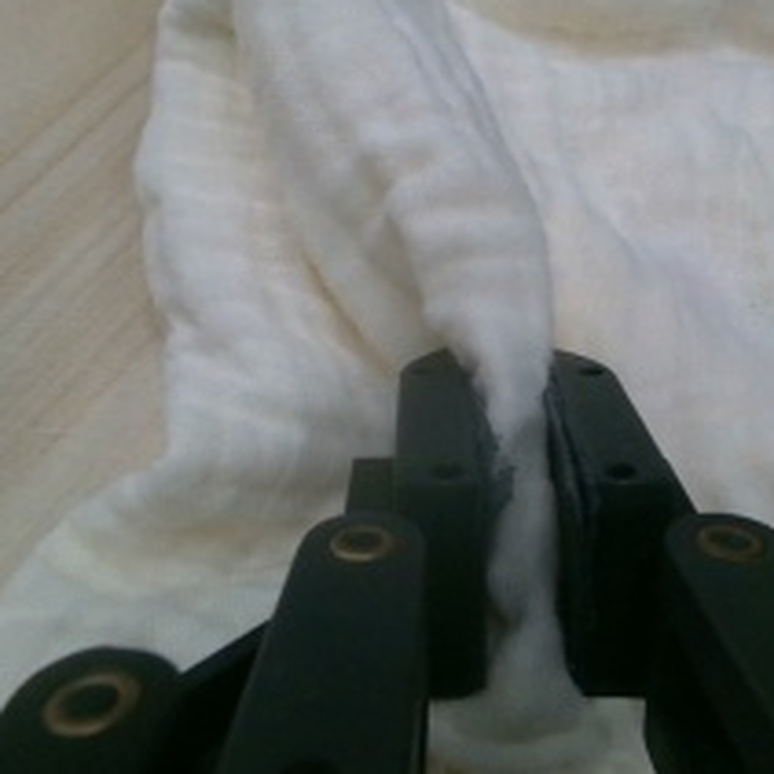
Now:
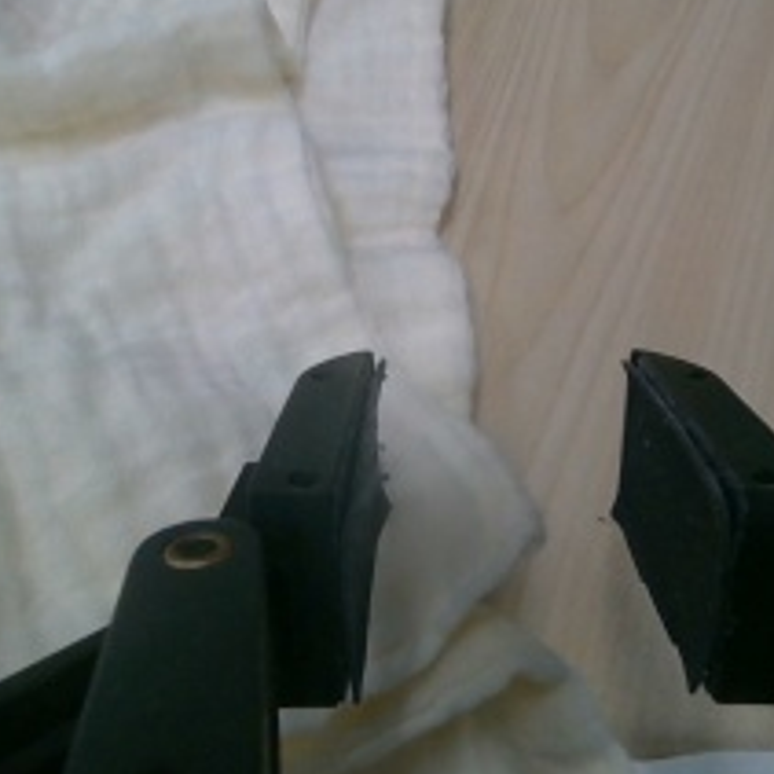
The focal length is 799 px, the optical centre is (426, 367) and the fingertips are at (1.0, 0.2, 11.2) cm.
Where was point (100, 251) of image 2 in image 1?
[633, 160]
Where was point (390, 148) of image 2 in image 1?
out of view
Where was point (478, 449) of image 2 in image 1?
out of view
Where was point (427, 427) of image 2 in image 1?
out of view
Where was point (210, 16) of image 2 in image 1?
out of view
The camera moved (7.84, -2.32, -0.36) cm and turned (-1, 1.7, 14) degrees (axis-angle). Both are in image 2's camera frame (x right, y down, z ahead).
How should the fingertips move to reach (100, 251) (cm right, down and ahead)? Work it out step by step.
Same point in image 1: (633, 160)
Lens distortion: small
With the camera's turn undone = (633, 160) rotated by (1, -1.7, -14) degrees = (551, 105)
Parallax in x = 551 - 100 = 451 px
Pixels from centre = 551 - 426 = 125 px
Depth = (focal length × move right - pixels from centre × move ahead) / parallax = (799 × 7.84 - 125 × (-0.36)) / 451 = (6264.16 - (-45)) / 451 = 6309.16 / 451 = 14.0 cm
Right of the camera = (x - centre x) × depth / focal length = (100 - 426) × 14.0 / 799 = -5.7 cm
Down from the camera = (y - centre y) × depth / focal length = (251 - 367) × 14.0 / 799 = -2.0 cm
Offset = (right, down, depth) - fingertips = (-5.7, -2.0, 14.0) - (1.0, 0.2, 11.2) = (-6.7, -2.2, 2.8) cm
Between the fingers? no
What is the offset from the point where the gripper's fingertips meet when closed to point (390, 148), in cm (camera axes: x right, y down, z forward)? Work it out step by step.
Same point in image 1: out of view, so can't triangulate
Depth by eye ≈ 16.1 cm
Right of the camera = (x - centre x) × depth / focal length = (390 - 426) × 16.1 / 799 = -0.7 cm
Down from the camera = (y - centre y) × depth / focal length = (148 - 367) × 16.1 / 799 = -4.4 cm
Offset = (right, down, depth) - fingertips = (-0.7, -4.4, 16.1) - (1.0, 0.2, 11.2) = (-1.7, -4.6, 4.9) cm
Between the fingers? no
